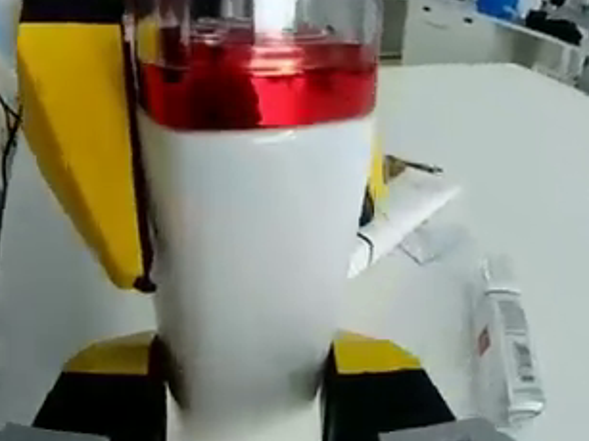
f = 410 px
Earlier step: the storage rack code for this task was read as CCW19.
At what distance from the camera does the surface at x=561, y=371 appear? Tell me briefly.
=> Approximately 21cm.
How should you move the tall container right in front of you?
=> Keep it upright and move slowly.
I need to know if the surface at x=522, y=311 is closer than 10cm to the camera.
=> No.
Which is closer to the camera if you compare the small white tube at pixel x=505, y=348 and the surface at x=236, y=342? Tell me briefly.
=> Closer: the surface at x=236, y=342
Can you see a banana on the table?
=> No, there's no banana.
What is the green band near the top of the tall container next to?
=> That band is red, not green; it's above a white part.
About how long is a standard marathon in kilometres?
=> About 42 km.
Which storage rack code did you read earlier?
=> The storage rack code was CCW19.
